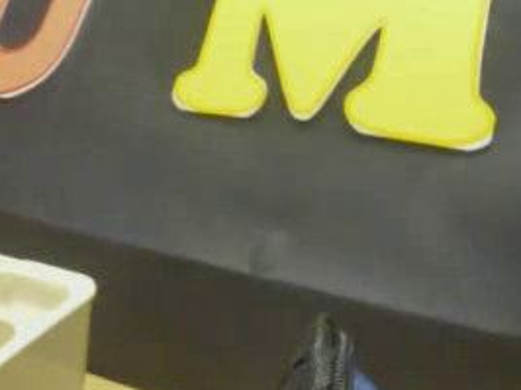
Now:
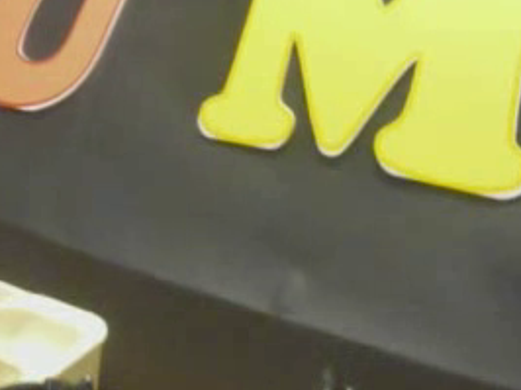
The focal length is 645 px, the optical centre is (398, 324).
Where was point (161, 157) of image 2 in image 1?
[137, 132]
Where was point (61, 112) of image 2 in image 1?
[37, 97]
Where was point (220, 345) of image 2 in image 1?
[203, 310]
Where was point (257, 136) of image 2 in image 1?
[230, 105]
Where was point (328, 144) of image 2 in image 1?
[299, 108]
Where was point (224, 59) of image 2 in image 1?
[195, 36]
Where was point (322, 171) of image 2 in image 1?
[294, 134]
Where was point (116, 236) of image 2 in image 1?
[96, 210]
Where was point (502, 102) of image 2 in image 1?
[464, 61]
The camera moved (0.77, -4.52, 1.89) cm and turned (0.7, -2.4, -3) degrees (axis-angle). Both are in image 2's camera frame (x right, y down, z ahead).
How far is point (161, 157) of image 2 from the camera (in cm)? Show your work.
Same point in image 1: (137, 132)
Lens distortion: too large to triangulate
Depth by eye ≈ 67.3 cm
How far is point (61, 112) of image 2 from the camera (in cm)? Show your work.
Same point in image 1: (37, 97)
Lens distortion: too large to triangulate
Depth by eye ≈ 71.0 cm
